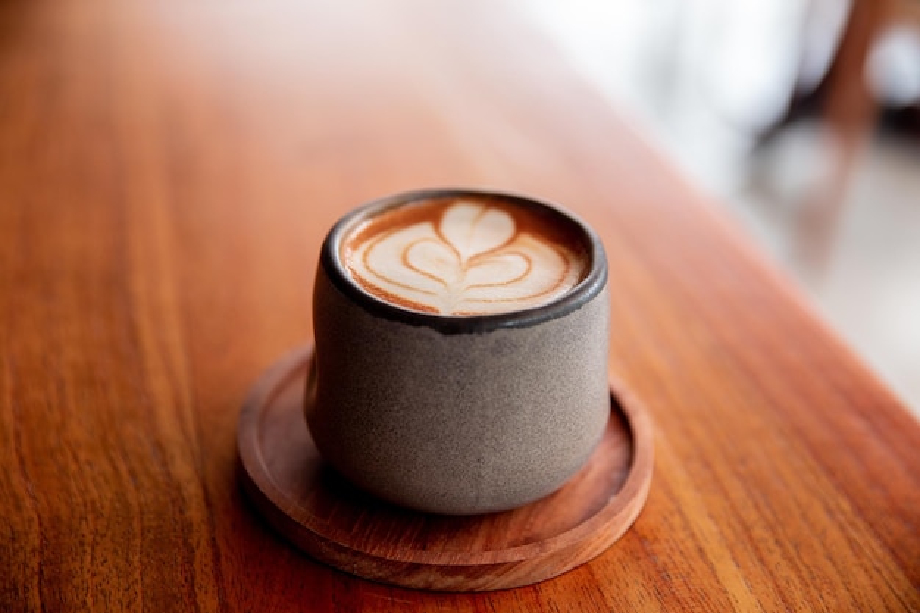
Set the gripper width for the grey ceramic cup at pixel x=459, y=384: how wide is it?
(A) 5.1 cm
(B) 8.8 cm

(B)

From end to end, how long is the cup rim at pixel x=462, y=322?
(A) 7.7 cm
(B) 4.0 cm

(A)

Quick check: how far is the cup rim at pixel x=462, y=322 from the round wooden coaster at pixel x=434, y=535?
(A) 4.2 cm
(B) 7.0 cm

(B)

